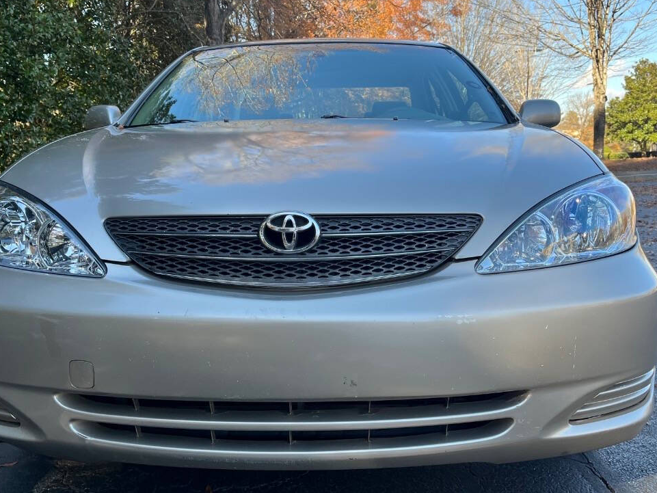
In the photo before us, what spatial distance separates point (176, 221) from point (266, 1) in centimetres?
1334

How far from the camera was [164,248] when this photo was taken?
178 centimetres

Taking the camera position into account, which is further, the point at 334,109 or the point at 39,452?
the point at 334,109

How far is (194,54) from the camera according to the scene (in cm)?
359

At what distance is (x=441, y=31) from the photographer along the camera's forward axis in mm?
25929

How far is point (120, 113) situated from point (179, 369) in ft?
7.19

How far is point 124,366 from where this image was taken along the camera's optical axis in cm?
164

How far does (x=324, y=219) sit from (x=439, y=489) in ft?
3.45

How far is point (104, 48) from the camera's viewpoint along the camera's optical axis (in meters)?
13.1

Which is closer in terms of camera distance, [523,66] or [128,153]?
[128,153]

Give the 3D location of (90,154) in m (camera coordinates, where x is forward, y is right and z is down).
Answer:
(2.23, -0.78, -0.30)

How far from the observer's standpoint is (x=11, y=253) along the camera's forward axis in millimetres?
1867

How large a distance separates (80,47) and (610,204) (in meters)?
12.3

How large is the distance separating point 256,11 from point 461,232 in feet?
49.2

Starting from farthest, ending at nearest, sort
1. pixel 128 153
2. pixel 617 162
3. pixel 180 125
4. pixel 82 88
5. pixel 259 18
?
pixel 617 162 → pixel 259 18 → pixel 82 88 → pixel 180 125 → pixel 128 153

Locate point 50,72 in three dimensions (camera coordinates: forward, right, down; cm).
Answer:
(1131, -463, -290)

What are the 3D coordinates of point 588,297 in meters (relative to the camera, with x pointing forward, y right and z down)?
(1.69, 0.65, 0.13)

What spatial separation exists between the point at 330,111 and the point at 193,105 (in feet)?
2.08

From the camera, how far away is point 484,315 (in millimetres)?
1630

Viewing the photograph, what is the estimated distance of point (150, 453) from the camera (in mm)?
1704

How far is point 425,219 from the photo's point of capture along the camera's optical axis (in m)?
1.78

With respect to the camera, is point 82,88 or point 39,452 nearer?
point 39,452

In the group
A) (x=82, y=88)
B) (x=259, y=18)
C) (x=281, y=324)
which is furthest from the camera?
(x=259, y=18)
